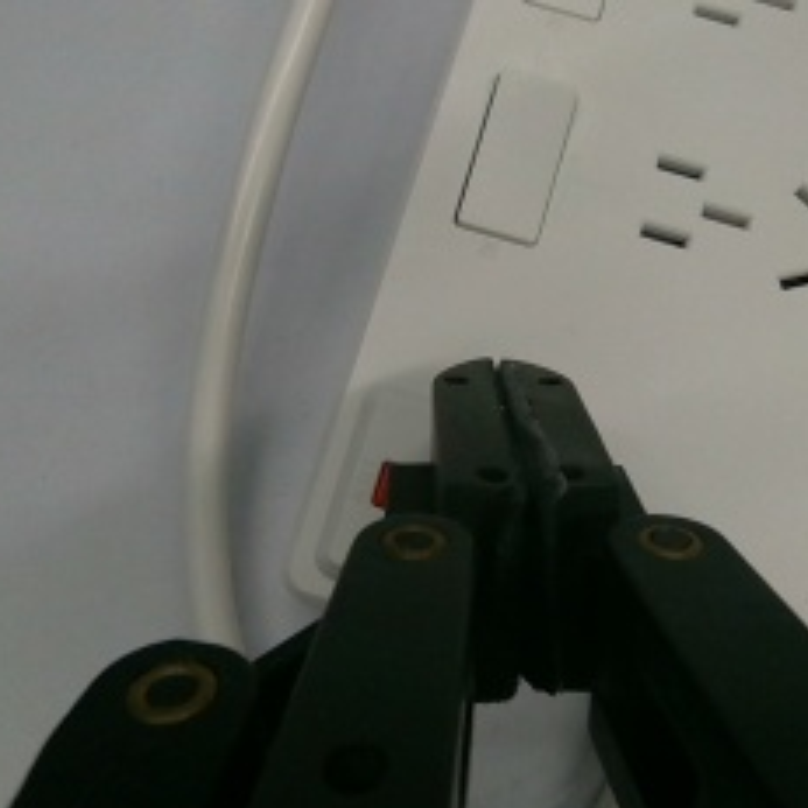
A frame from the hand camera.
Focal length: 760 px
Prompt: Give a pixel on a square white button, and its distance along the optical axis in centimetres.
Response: 515,155, 12.4 cm

